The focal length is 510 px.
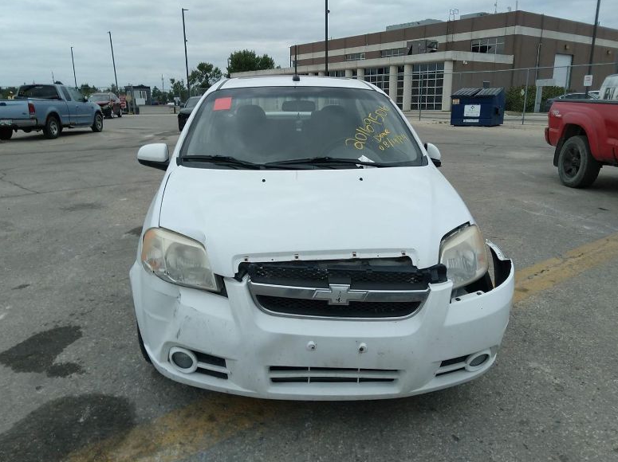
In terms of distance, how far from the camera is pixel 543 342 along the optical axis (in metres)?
3.32

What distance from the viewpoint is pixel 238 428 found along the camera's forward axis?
2.47 metres

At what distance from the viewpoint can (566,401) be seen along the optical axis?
2.68m

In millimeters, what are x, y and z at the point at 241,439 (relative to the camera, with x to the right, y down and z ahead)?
(-318, 979, 2391)

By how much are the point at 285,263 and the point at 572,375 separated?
6.17ft

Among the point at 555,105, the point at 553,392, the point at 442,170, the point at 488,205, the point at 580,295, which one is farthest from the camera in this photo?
the point at 442,170

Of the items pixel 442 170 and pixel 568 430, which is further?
pixel 442 170

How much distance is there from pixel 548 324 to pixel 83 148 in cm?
1410

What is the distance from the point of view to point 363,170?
10.4 feet

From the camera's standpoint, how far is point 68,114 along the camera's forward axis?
17743 mm

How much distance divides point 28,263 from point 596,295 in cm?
503

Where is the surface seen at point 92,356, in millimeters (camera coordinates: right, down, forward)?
(-1319, 767, 3115)

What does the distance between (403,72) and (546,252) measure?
43604mm

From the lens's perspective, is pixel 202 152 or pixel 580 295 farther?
pixel 580 295

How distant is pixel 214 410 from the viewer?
2.61 metres

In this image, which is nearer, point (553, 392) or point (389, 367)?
point (389, 367)

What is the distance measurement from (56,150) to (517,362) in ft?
45.7

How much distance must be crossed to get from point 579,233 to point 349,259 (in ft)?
15.1

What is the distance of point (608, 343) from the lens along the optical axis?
3.30m

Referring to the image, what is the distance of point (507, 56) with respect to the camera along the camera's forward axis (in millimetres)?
47671

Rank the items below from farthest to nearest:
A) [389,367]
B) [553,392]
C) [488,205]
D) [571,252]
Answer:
[488,205], [571,252], [553,392], [389,367]

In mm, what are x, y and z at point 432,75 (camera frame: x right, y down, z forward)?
(10587, -13349, 43903)

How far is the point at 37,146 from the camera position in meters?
15.2
